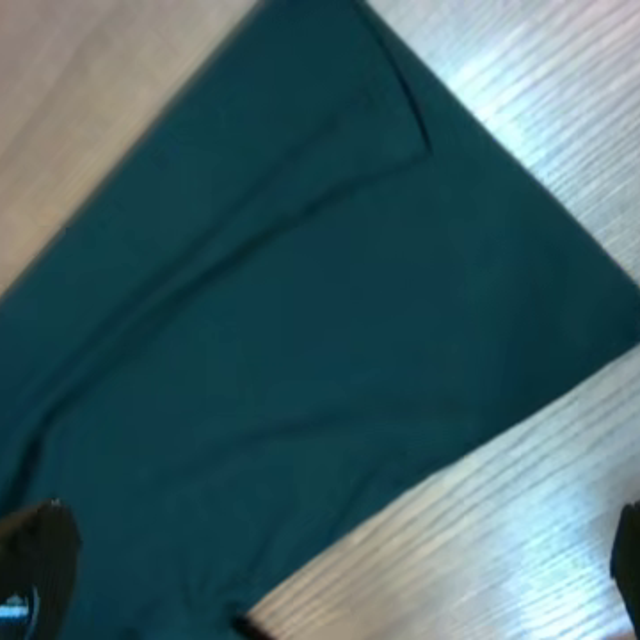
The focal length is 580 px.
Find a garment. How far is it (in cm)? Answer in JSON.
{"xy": [317, 299], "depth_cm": 40.5}
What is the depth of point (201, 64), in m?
0.41
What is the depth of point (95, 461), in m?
0.49
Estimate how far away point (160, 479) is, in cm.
47.4
